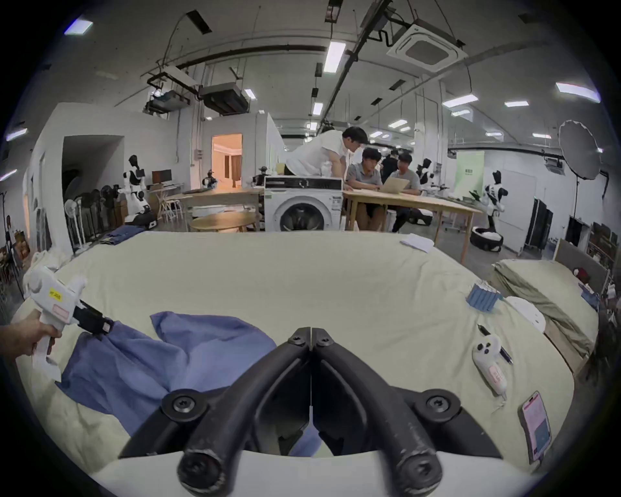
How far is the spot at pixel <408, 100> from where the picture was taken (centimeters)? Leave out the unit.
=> 459.3
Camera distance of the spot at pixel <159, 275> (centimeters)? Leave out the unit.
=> 44.6
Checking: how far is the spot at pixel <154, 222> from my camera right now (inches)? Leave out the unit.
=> 107.8
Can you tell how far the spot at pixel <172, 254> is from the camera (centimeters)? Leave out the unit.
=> 59.7
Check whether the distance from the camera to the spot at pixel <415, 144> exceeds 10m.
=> No
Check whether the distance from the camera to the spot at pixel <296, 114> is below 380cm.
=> No
